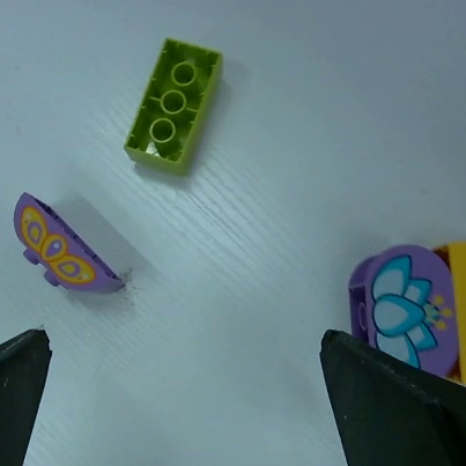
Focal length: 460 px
in this photo, which way does the butterfly located at (61,248) have to slide to end up at the lime brick located at (176,103): right or left?
Answer:
right
With respect to the lime brick located at (176,103), does the butterfly located at (61,248) appear down or up in the frame?
Answer:
down
